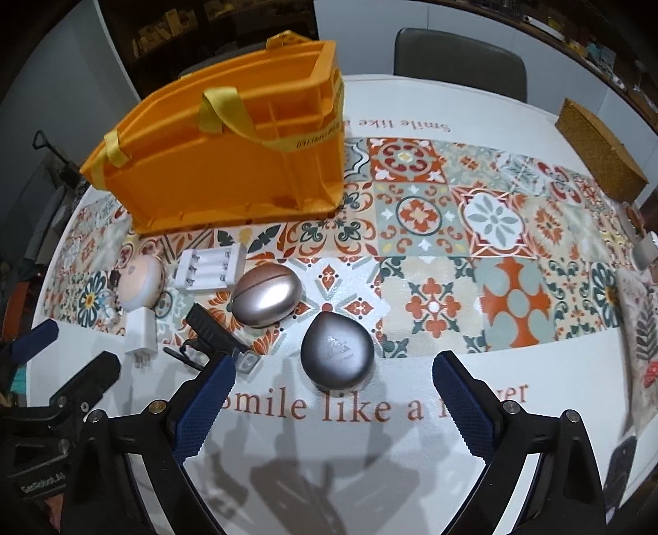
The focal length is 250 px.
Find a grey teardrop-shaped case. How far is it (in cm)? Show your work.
Position in the image: (337, 357)
Opposite edges: (320, 386), (353, 320)
Span in pixels = sqrt((353 - 320)^2 + (386 - 320)^2) = 74 px
Actual span ≈ 5.4 cm
Distance from the camera = focal length * actual span / span in pixels = 250 * 5.4 / 74 = 18.2 cm
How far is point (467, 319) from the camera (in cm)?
19.9
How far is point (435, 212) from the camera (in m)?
0.25
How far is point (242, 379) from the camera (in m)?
0.20
